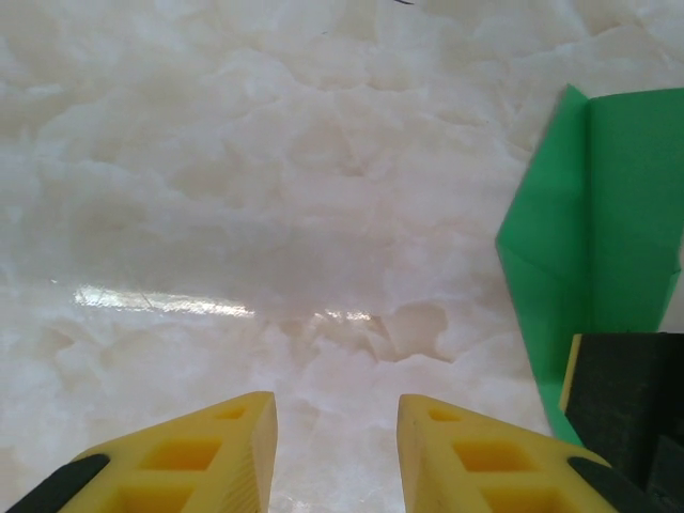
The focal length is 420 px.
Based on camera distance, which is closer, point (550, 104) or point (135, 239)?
point (135, 239)

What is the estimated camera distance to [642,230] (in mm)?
193

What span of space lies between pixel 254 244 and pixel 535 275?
0.133 metres

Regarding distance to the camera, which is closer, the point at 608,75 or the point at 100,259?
the point at 100,259

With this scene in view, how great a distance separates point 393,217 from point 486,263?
0.049 meters

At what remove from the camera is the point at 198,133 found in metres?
0.187

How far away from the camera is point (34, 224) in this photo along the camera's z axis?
0.578 feet

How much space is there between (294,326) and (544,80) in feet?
0.571

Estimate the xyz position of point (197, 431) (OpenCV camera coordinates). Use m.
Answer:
(-0.024, 0.029, 0.072)

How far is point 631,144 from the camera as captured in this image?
19.8cm

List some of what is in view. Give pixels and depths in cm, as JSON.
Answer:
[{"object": "black block", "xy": [625, 402], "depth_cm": 12.3}]

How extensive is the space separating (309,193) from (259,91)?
5.3cm

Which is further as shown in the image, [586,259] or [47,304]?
[586,259]

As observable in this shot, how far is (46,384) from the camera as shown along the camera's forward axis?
0.172 m

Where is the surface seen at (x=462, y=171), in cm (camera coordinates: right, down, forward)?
(6.1, -4.2, 20.1)

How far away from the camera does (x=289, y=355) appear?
0.604 ft

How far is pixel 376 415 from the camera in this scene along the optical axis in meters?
0.186

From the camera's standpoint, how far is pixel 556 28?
0.702ft
